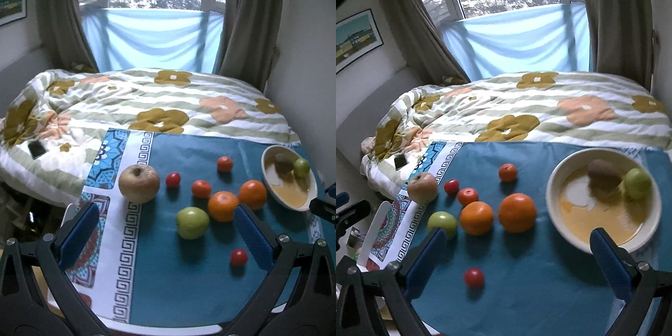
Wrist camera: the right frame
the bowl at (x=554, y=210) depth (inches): 9.4
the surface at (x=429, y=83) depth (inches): 62.1
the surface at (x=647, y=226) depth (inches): 7.1
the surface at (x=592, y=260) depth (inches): 7.8
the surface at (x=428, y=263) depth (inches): 3.1
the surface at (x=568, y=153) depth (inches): 13.5
